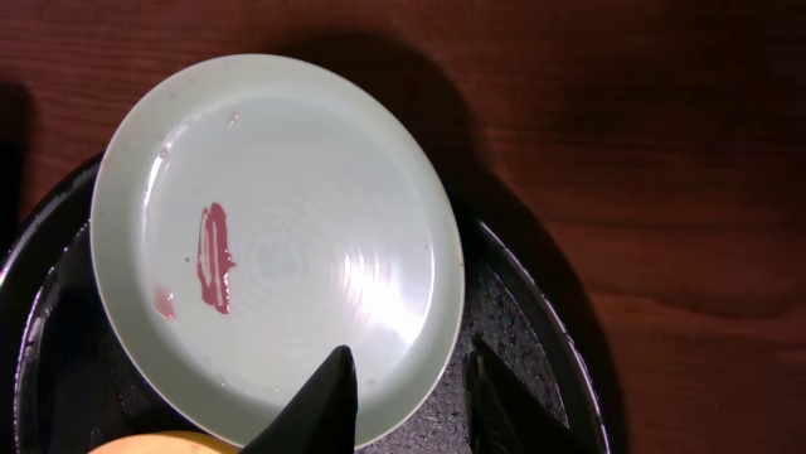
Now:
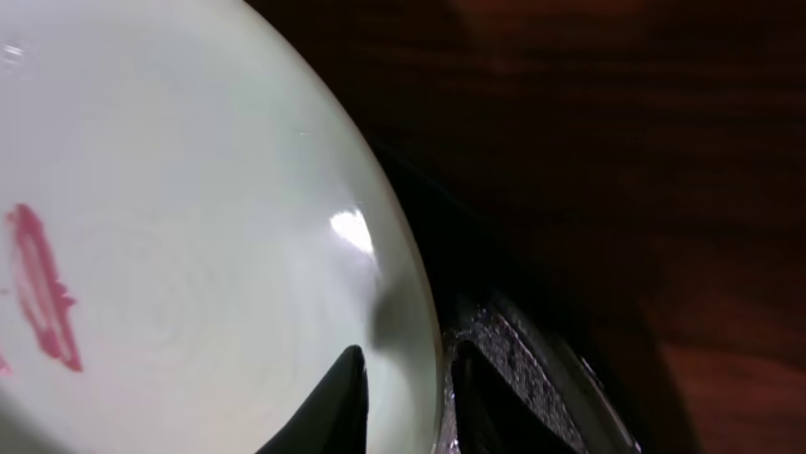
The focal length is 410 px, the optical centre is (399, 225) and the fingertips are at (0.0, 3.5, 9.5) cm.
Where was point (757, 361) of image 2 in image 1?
[639, 299]
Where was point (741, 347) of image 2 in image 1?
[630, 291]
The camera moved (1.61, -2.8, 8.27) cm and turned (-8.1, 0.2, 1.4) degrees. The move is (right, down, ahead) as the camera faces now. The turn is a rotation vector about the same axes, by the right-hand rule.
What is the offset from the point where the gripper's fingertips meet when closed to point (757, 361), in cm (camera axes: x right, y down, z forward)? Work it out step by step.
Same point in image 1: (639, 299)
Lens distortion: small
Without the rotation = (639, 299) rotated by (8.1, -0.2, -1.4) degrees = (635, 234)
Shift in y = 234 − 361 = -127 px
Pixels from centre = 234 − 225 = 9 px
Depth = (focal length × move down − pixels from centre × move ahead) ÷ shift = (410 × (-2.8) − 9 × 8.27) ÷ (-127) = (-1148 − 74.43) ÷ (-127) = -1222.43 ÷ (-127) = 9.6 cm
Right of the camera = (x − centre x) × depth ÷ focal length = (757 − 399) × 9.6 ÷ 410 = 8.4 cm
Down from the camera = (y − centre y) × depth ÷ focal length = (361 − 225) × 9.6 ÷ 410 = 3.2 cm
From the fingertips = (right, down, depth) − fingertips = (8.4, 3.2, 9.6) − (0.0, 3.5, 9.5) = (8.4, -0.3, 0.1) cm
Between the fingers? no
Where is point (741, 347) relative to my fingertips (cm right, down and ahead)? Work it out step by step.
Same point in image 1: (630, 291)
Lens distortion: small
Without the rotation = (630, 291) rotated by (8.1, -0.2, -1.4) degrees = (626, 227)
Shift in y = 227 − 347 = -120 px
Pixels from centre = 227 − 225 = 2 px
Depth = (focal length × move down − pixels from centre × move ahead) ÷ shift = (410 × (-2.8) − 2 × 8.27) ÷ (-120) = (-1148 − 16.54) ÷ (-120) = -1164.54 ÷ (-120) = 9.7 cm
Right of the camera = (x − centre x) × depth ÷ focal length = (741 − 399) × 9.7 ÷ 410 = 8.1 cm
Down from the camera = (y − centre y) × depth ÷ focal length = (347 − 225) × 9.7 ÷ 410 = 2.9 cm
From the fingertips = (right, down, depth) − fingertips = (8.1, 2.9, 9.7) − (0.0, 3.5, 9.5) = (8.1, -0.6, 0.2) cm
Between the fingers? no
